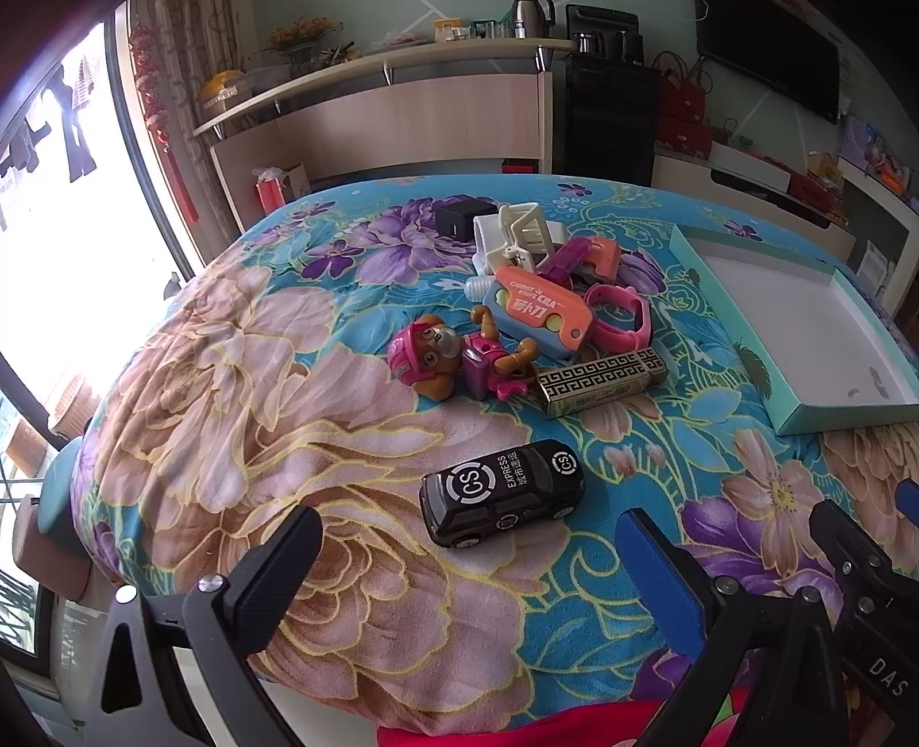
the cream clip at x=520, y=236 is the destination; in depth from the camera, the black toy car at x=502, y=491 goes farther
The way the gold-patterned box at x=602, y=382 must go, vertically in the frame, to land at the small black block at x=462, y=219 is up.
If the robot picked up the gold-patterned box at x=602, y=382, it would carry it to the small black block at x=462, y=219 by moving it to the left in the frame.
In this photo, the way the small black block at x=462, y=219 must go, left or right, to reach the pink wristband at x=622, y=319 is right.
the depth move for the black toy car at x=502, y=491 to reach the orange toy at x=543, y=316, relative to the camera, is farther
